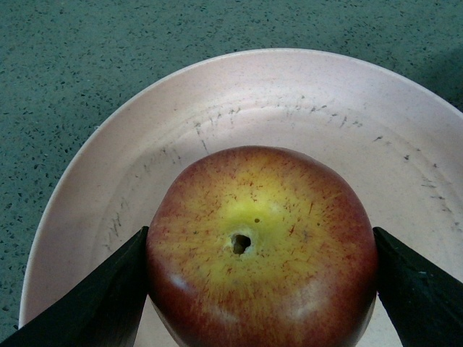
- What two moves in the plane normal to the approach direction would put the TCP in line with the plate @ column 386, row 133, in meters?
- 0.078 metres to the right, 0.011 metres up.
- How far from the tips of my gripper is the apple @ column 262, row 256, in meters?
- 0.030 metres.
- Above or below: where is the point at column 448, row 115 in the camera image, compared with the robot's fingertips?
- Above.
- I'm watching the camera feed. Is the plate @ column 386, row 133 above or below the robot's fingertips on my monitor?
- Above.
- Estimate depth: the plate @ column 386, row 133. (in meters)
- 0.161 metres.
